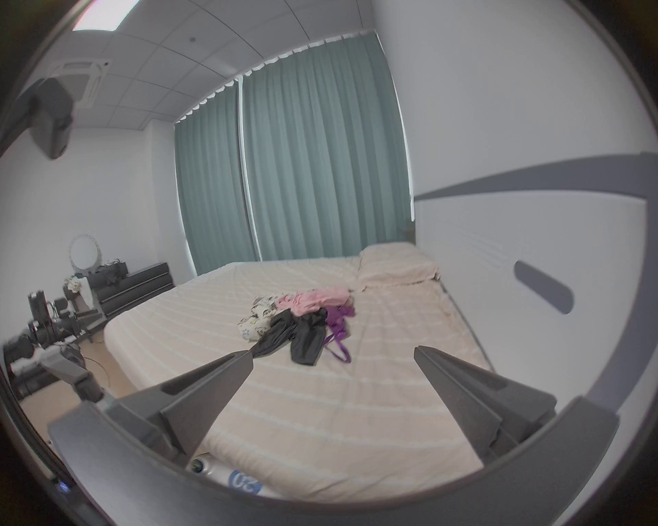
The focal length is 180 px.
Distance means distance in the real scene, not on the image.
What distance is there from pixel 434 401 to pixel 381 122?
6.606 feet

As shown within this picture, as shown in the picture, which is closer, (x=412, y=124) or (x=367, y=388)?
(x=367, y=388)

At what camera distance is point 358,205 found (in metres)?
1.715

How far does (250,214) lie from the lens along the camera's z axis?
2.047 m

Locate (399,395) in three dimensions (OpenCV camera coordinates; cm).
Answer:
(16.1, 29.6, 32.7)

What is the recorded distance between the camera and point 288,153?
1711 mm

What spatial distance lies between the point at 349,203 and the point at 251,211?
1.198 meters

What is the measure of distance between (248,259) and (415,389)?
2.338 meters

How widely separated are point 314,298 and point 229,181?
2.167 m

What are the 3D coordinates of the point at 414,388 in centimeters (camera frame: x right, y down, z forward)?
(20.0, 28.9, 33.5)

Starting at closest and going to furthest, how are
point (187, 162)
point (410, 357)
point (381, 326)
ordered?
point (410, 357), point (381, 326), point (187, 162)

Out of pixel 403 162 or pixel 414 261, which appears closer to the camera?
pixel 414 261

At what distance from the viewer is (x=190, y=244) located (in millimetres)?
2545

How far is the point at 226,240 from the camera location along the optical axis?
2.290m

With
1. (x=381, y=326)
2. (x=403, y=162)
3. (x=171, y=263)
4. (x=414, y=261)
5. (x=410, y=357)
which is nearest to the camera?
(x=410, y=357)

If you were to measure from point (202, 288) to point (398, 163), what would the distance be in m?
2.048

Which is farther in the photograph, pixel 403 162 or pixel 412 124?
pixel 403 162

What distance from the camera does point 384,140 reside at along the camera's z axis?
1.452m

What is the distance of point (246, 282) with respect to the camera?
48.95 inches

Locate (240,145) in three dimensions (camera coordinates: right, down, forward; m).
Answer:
(-1.081, -1.454, 1.806)

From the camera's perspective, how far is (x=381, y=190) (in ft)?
5.322

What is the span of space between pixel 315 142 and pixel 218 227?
5.730 ft

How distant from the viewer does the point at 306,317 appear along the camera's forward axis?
607 mm
